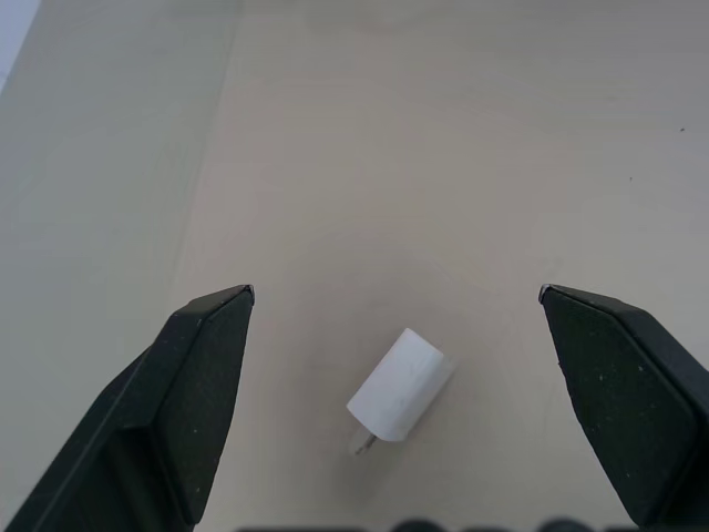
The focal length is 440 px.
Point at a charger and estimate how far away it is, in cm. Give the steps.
Pixel: (398, 384)
Opposite edges: (366, 379), (419, 419)
Size in the image = sqrt((419 - 366)^2 + (419 - 379)^2) = 66 px
Actual size ≈ 2.9 cm
Depth = focal length * actual size / size in the image = 440 * 2.9 / 66 = 19.3 cm
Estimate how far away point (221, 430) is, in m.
0.080
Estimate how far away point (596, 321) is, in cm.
7.9
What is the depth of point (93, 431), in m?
0.057
